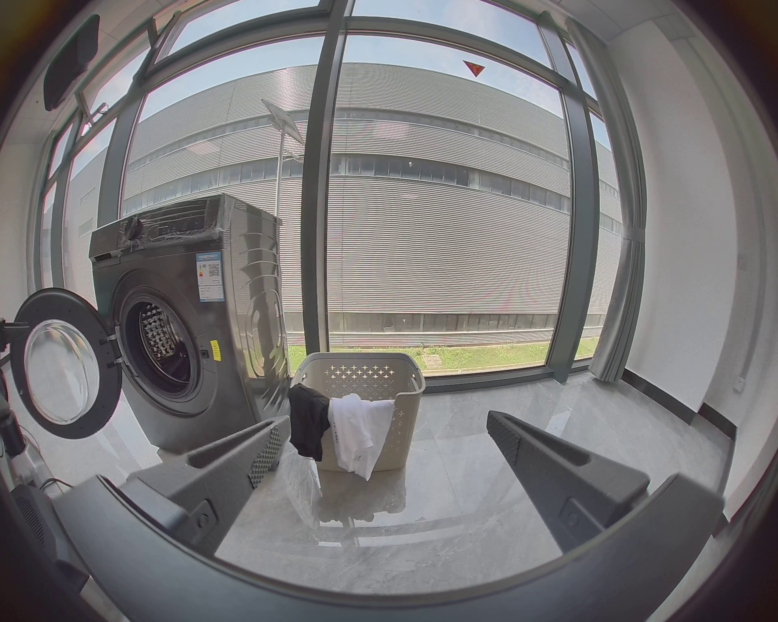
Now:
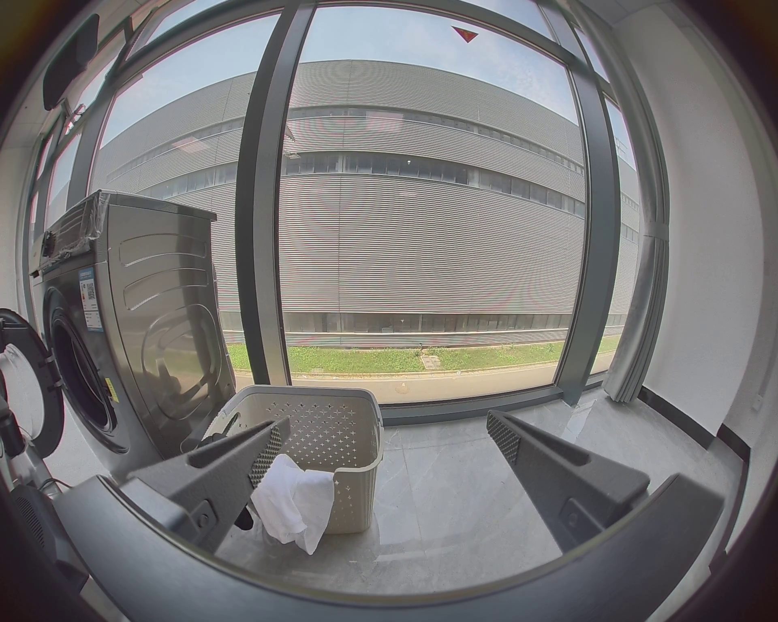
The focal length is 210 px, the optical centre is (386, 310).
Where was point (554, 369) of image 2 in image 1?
[545, 353]
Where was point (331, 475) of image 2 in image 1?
[392, 401]
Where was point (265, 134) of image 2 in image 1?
[322, 157]
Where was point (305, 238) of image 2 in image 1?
[350, 242]
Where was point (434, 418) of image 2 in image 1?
[447, 388]
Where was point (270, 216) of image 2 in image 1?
[324, 223]
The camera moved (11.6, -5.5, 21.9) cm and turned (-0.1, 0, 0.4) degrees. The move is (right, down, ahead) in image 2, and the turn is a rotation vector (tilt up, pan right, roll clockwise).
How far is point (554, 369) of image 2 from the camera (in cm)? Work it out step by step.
In image 1: (545, 353)
Lens distortion: too large to triangulate
Depth by eye ≈ 93.0 cm
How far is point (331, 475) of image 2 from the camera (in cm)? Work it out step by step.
In image 1: (392, 401)
Lens distortion: too large to triangulate
Depth by eye ≈ 31.1 cm
